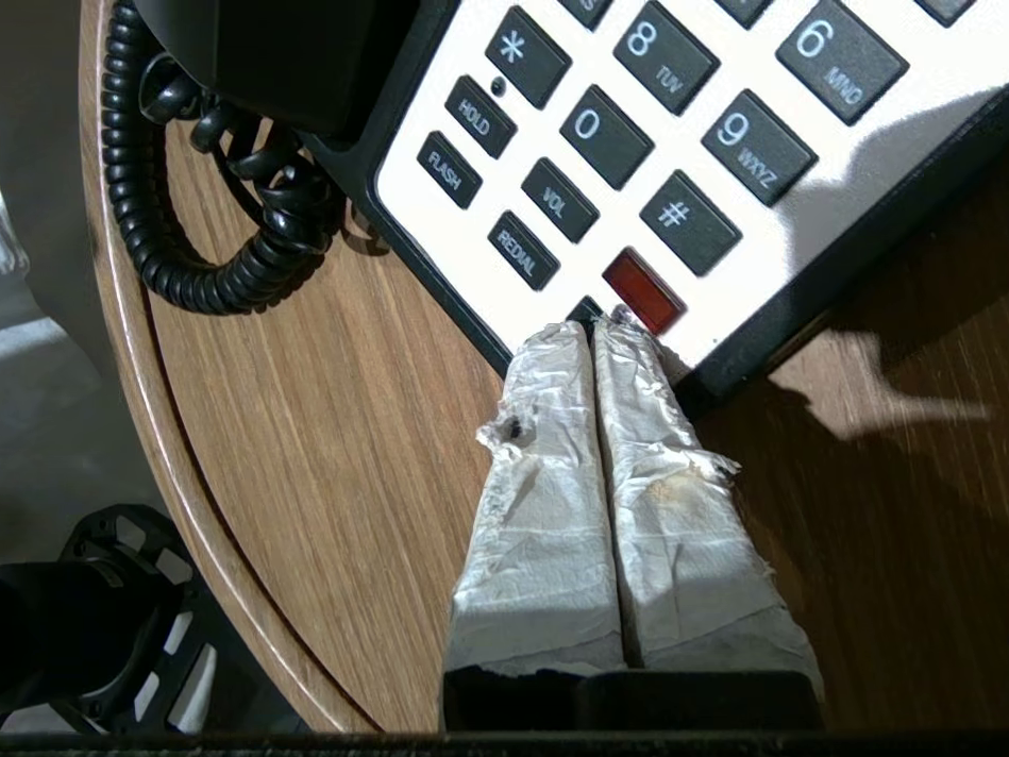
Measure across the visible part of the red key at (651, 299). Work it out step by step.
True span ≈ 1.5 cm
Endpoints: (614, 260), (674, 324)
Span in the image = sqrt((674 - 614)^2 + (324 - 260)^2) = 88 px
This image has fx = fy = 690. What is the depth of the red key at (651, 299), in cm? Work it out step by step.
Distance = focal length * true span / span in the image = 690 * 1.5 / 88 = 11.8 cm
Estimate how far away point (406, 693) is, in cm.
22.2
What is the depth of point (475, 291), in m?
0.140
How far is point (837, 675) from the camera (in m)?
0.152
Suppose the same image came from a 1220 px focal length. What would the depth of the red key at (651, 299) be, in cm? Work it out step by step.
Distance = focal length * true span / span in the image = 1220 * 1.5 / 88 = 20.8 cm
